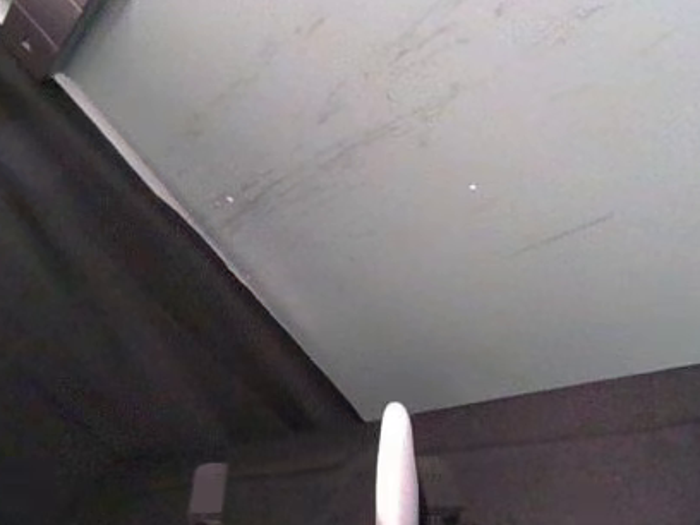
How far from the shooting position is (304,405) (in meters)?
1.041

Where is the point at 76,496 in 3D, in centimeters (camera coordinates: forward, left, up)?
(93.2, 38.9, -33.4)

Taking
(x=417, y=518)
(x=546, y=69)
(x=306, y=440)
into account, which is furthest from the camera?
(x=546, y=69)

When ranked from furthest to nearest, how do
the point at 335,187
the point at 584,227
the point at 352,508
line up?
the point at 335,187 → the point at 584,227 → the point at 352,508

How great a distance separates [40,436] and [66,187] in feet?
1.166

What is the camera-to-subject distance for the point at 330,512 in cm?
48.5

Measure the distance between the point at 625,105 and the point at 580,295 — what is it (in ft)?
0.763

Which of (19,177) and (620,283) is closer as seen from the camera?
(620,283)

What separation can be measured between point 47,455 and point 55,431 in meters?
0.034

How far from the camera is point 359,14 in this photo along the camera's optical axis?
0.679 metres

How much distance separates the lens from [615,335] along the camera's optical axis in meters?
0.791

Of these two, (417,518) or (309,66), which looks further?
(309,66)

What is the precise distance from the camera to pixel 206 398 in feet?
3.348

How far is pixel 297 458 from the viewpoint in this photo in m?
0.572

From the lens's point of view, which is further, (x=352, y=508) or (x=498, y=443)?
(x=352, y=508)

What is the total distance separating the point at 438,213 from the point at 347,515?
16.05 inches

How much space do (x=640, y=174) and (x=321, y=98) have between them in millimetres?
336

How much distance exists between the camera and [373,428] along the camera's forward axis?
532 millimetres

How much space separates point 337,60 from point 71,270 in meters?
0.498

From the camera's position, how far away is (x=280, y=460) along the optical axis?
59.0cm

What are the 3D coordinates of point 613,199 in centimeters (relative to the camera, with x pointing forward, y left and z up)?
(68.9, -25.5, 6.2)

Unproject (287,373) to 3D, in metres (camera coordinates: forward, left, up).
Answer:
(1.024, 0.096, -0.167)

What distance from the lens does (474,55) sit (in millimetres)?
656
